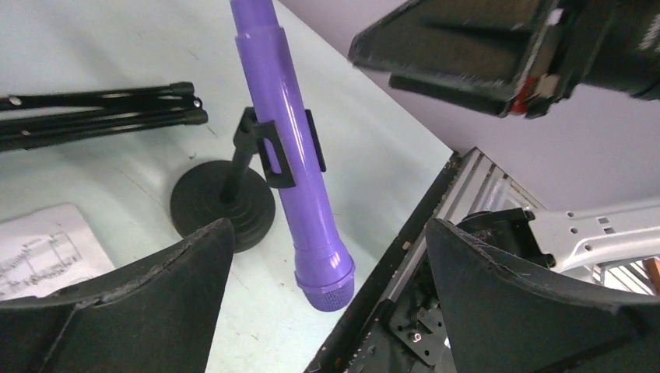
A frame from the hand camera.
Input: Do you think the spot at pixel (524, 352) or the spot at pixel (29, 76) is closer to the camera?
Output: The spot at pixel (524, 352).
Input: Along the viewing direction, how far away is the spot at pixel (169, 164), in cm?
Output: About 37.6cm.
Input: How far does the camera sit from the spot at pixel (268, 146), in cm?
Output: About 22.0cm.
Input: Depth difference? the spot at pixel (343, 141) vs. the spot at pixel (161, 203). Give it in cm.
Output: About 15.8cm.
